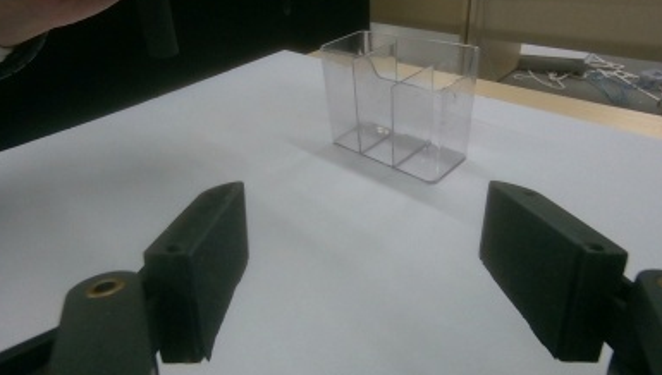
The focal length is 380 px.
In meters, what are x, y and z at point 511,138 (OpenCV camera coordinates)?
(0.178, -0.048, 0.366)

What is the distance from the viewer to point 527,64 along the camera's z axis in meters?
2.10

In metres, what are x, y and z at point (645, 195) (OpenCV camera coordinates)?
(0.239, 0.006, 0.281)

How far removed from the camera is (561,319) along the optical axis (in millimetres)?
72

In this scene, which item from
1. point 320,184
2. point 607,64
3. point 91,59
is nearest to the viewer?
point 320,184

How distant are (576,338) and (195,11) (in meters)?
1.03

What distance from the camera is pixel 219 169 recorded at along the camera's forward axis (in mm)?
378

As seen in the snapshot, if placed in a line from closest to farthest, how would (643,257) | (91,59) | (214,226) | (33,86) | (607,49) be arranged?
(214,226) < (643,257) < (33,86) < (91,59) < (607,49)

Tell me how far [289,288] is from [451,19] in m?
1.73

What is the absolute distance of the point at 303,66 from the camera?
1.967ft

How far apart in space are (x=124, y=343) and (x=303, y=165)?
0.32 metres

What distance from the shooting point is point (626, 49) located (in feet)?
4.29

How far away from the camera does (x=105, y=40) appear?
78.5cm

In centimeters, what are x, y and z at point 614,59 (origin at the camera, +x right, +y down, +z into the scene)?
(155.8, -70.4, 202.3)

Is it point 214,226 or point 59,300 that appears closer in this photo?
point 214,226

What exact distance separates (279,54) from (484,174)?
18.29 inches

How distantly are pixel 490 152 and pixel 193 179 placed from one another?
0.29 meters

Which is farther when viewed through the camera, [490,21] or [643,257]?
[490,21]

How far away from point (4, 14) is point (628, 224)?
45.6cm

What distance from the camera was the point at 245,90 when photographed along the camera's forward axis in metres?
0.54

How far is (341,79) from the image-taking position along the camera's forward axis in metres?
0.34

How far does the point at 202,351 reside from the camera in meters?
0.07

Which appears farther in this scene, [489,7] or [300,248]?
[489,7]
